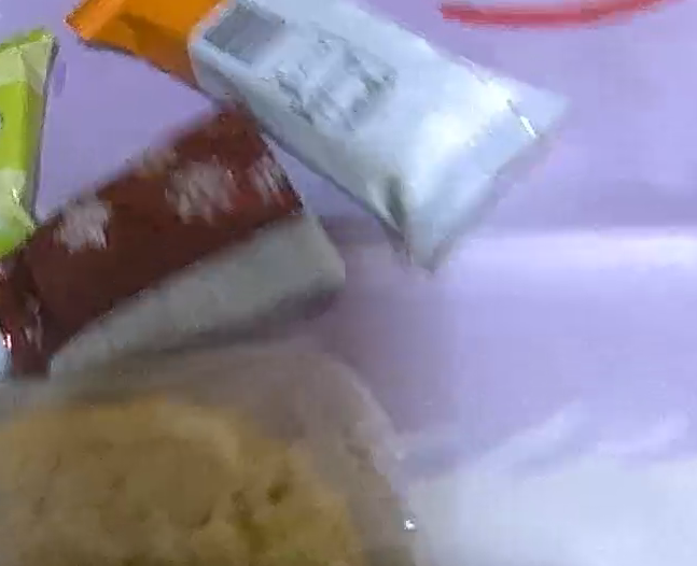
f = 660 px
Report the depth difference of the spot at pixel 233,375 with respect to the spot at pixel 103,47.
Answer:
-3.9 cm
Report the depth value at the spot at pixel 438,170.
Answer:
13.4 cm
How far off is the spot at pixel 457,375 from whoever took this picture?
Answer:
13.8 cm
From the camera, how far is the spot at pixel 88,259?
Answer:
14.5 cm
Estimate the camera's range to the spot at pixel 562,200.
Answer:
14.3 cm
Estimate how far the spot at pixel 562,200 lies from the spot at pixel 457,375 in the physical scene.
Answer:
4.7 cm
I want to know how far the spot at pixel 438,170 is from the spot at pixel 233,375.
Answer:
6.3 cm
